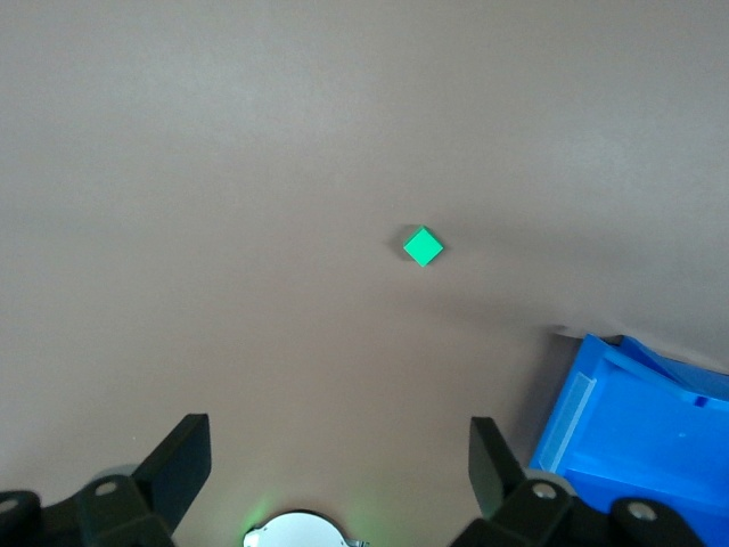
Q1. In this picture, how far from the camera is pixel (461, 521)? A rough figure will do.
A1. 681 mm

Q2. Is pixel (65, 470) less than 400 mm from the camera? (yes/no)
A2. no

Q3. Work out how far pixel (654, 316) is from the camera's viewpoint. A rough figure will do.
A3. 576 mm

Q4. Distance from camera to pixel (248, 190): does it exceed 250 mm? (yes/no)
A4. yes

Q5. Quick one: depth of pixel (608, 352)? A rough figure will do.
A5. 516 mm

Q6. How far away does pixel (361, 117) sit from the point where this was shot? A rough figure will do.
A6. 535 mm

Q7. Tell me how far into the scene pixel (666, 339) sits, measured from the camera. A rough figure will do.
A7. 583 mm

